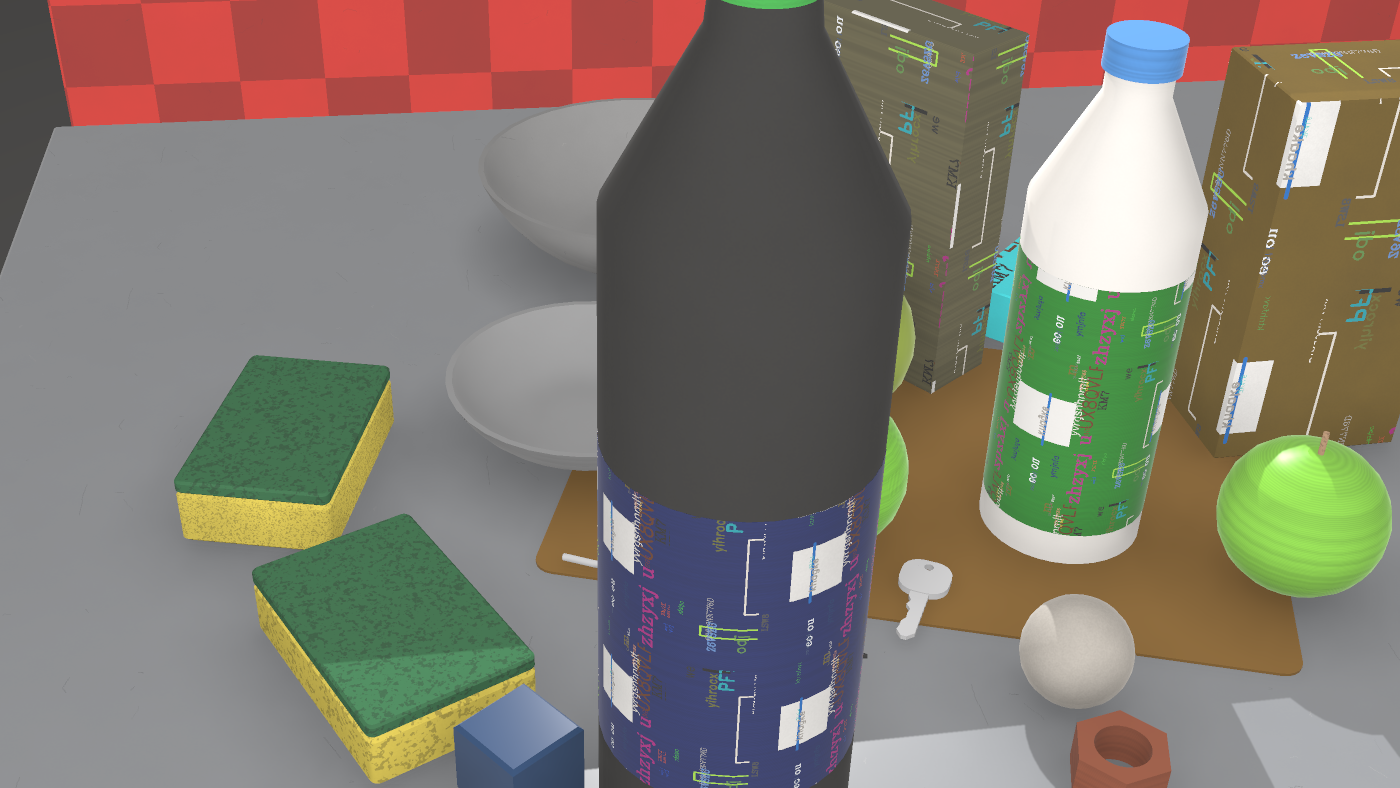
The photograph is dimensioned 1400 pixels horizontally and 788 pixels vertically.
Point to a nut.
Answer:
(1122, 746)

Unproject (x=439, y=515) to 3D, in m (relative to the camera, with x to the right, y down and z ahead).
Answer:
(-0.113, 0.053, 0.720)

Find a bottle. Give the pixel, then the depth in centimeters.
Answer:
(1097, 312), 63.6 centimeters

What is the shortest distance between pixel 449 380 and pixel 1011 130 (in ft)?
0.92

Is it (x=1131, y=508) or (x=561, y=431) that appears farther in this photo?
(x=561, y=431)

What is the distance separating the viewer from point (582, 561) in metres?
0.69

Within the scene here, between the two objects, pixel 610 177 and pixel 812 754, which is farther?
pixel 812 754

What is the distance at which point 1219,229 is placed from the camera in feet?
2.46

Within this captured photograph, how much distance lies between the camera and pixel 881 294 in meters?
0.45

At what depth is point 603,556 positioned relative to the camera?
0.51m

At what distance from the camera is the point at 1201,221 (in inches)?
24.81

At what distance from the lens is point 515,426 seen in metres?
0.77

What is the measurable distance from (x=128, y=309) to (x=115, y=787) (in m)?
0.34

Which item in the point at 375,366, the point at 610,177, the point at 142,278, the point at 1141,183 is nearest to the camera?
the point at 610,177

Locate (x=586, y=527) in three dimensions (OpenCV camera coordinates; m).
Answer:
(-0.049, 0.057, 0.714)

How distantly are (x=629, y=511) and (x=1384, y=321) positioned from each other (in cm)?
42.3

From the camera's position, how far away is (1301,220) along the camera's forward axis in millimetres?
705

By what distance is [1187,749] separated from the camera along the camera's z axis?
615 mm

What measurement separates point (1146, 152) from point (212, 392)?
44.6cm
